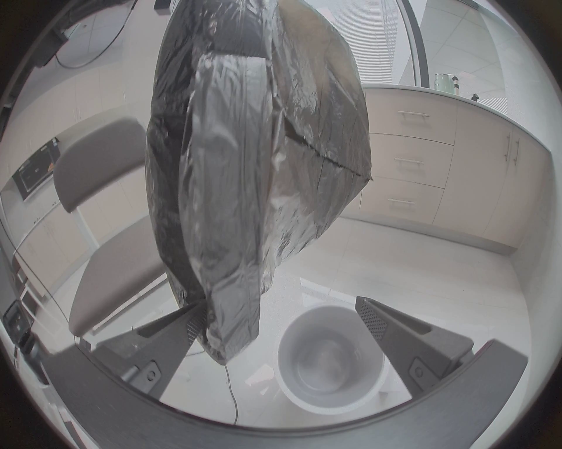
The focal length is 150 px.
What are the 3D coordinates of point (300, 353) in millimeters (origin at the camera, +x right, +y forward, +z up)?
(57, 376, -395)

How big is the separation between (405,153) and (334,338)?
84.1cm

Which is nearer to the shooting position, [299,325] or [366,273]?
[299,325]

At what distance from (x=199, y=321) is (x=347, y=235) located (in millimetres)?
911

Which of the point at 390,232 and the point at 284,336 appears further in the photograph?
the point at 390,232

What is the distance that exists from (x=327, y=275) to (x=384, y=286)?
0.853 feet

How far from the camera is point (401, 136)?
0.531 m

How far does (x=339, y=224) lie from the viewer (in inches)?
37.97

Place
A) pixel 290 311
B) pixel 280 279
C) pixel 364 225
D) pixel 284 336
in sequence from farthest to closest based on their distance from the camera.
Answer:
pixel 364 225
pixel 280 279
pixel 290 311
pixel 284 336

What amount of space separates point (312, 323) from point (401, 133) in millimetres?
851

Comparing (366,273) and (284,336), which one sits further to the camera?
(366,273)

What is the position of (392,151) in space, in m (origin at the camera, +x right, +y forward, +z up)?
(0.541, 0.596, 0.359)

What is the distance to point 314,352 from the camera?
402 millimetres

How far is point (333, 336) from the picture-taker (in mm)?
378

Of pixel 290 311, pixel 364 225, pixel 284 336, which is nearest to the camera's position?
pixel 284 336

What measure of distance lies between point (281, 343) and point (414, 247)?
33.93 inches

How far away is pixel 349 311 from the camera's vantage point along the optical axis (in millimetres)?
295

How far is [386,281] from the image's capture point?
1.865 ft

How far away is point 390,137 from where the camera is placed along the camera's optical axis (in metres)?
0.564

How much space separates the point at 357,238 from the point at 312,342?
0.629 m

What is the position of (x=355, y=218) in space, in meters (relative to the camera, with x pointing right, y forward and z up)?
(0.501, 0.962, 0.045)

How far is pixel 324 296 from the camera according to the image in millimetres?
579

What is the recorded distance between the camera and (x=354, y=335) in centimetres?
30.7
